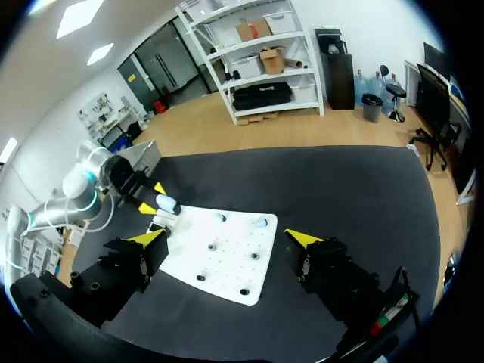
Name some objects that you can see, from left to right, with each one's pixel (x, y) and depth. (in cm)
- black bag: [134, 129], 374.2 cm
- white perforated board: [226, 255], 25.2 cm
- black bag: [245, 103], 186.7 cm
- white storage box: [250, 66], 141.1 cm
- cardboard box: [274, 62], 123.8 cm
- black bag: [274, 89], 164.6 cm
- white metal shelf: [289, 71], 130.5 cm
- white metal shelf: [293, 105], 163.9 cm
- white storage box: [303, 88], 144.8 cm

